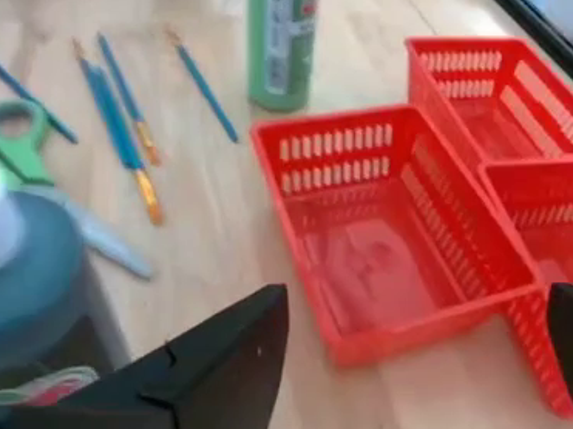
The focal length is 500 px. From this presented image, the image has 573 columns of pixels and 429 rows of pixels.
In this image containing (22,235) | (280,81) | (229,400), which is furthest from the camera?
(280,81)

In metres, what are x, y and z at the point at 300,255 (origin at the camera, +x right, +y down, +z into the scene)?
(0.008, 0.020, 0.244)

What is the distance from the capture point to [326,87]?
1.426 ft

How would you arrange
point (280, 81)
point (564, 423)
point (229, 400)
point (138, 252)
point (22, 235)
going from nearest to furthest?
point (229, 400) → point (22, 235) → point (564, 423) → point (138, 252) → point (280, 81)

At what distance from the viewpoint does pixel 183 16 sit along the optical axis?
0.50m

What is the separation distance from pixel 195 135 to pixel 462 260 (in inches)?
8.32

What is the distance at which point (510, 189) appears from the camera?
0.976ft

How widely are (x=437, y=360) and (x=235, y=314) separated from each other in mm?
205

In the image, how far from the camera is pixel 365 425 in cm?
24.1

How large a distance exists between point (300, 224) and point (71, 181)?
0.15m

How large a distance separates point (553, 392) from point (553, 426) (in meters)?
0.02

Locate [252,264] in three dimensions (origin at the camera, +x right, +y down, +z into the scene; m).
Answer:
(-0.019, 0.030, 0.306)

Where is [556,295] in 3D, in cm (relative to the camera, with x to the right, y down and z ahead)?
(5.5, 1.7, 9.6)

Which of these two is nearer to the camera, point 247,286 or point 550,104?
point 247,286

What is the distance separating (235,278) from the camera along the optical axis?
299 mm

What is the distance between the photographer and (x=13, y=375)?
0.14m

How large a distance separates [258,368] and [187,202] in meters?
0.26

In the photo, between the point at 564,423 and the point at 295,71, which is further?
the point at 295,71

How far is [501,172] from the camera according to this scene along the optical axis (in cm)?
28.6

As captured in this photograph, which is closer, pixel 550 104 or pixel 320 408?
pixel 320 408

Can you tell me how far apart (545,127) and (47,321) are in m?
0.37

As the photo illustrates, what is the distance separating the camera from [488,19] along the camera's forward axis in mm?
550

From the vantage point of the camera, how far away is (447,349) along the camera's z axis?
26.8 cm
